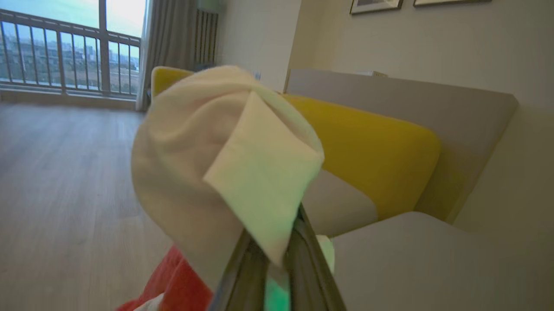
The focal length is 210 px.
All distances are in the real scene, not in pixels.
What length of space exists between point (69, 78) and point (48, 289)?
134.27 inches

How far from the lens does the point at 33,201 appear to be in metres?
0.993

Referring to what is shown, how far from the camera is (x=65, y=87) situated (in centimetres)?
285.8

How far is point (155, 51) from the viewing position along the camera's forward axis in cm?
305.2

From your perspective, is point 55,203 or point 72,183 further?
point 72,183

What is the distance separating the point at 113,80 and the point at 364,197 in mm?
3817

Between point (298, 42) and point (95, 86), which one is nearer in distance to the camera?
point (298, 42)

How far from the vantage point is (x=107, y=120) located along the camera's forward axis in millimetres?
2433

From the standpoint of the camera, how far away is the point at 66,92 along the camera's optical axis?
9.277 feet

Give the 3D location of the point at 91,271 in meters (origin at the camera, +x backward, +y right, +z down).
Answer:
(-0.731, -0.647, 0.404)

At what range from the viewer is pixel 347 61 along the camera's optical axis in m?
2.046

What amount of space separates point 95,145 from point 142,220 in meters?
1.172

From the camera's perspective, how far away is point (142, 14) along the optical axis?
305.0cm

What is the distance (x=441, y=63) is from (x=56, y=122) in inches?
134.50

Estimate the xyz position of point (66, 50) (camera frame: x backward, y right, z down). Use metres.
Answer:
(-2.744, -2.794, -1.411)

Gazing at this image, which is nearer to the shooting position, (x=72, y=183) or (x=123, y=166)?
(x=72, y=183)

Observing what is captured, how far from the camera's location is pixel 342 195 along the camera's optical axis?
815mm
